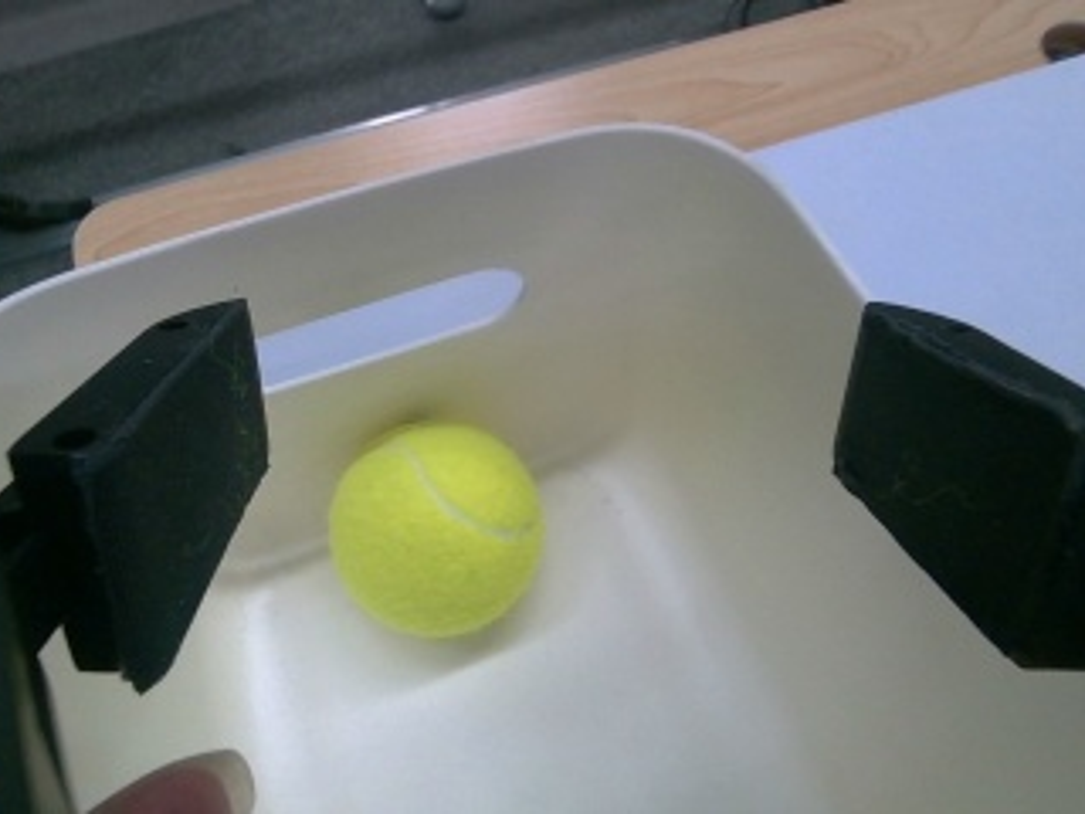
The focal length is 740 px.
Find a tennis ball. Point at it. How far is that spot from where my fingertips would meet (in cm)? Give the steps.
Where the fingertips would meet: at (537, 375), depth: about 10.8 cm
Tennis ball: at (439, 530), depth: about 21.1 cm
Forward = object depth - fingertip depth = 21.1 - 10.8 = 10.3 cm
Right of the fingertips: about -2.3 cm
Down from the fingertips: about 4.0 cm
Distance = sqrt(forward^2 + right^2 + down^2) = sqrt(10.3^2 + (-2.3)^2 + 4.0^2) = 11.3 cm
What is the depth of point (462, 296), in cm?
30.5
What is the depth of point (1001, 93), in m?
0.369
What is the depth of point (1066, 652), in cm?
7.3
